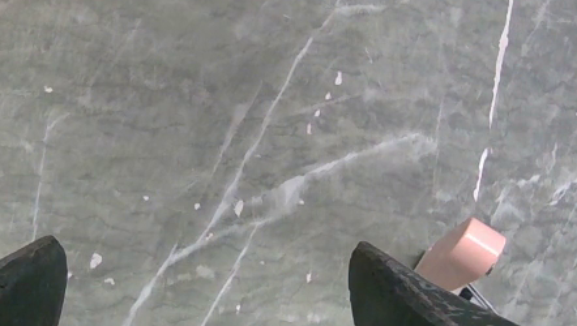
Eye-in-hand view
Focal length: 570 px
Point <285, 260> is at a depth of 26 cm.
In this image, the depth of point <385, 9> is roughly 30 cm.
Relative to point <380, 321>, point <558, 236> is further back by 23 cm.
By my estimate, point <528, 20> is 35 cm from the camera.
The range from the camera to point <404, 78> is 30 cm.
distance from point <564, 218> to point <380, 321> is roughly 28 cm
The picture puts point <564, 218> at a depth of 35 cm.
